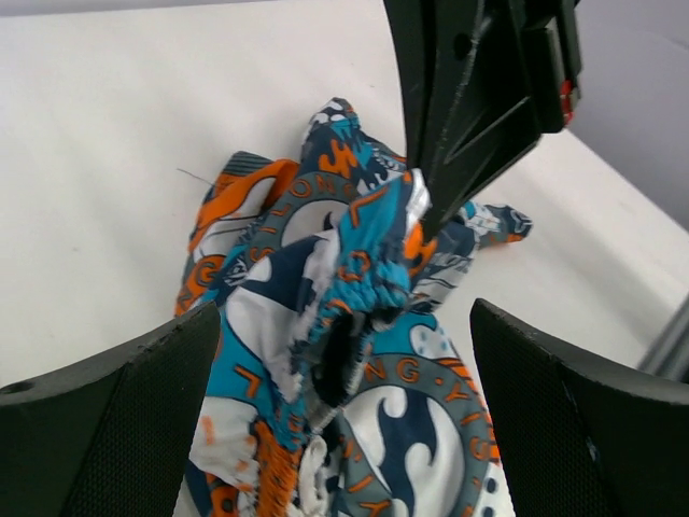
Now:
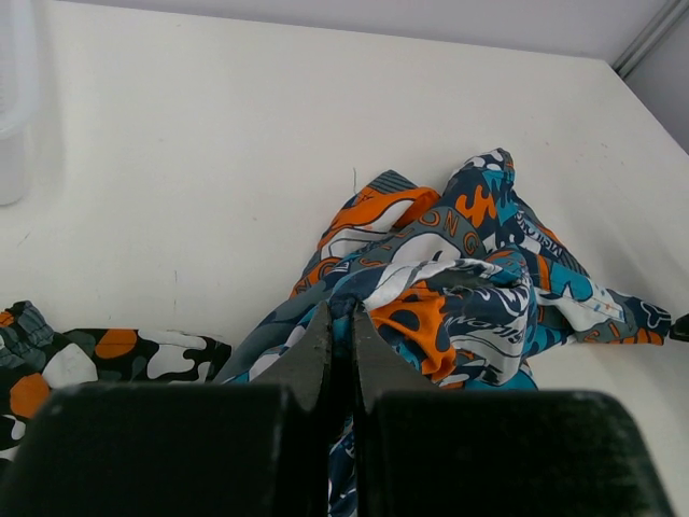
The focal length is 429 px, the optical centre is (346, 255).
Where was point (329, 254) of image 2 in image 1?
[201, 254]
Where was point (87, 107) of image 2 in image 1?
out of view
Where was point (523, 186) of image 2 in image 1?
[367, 130]
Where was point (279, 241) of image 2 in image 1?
[141, 262]
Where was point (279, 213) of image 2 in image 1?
[130, 233]
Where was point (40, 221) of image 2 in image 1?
out of view
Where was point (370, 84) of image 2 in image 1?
[185, 68]
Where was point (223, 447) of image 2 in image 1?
on the gripper
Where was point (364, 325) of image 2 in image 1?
on the gripper
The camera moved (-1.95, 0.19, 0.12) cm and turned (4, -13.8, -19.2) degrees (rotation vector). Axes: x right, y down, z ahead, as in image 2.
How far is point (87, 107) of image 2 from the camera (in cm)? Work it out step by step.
Same point in image 1: out of view, so can't triangulate
Depth ≈ 39.2 cm
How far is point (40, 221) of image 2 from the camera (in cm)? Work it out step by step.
Same point in image 1: out of view, so can't triangulate
Depth ≈ 33.1 cm
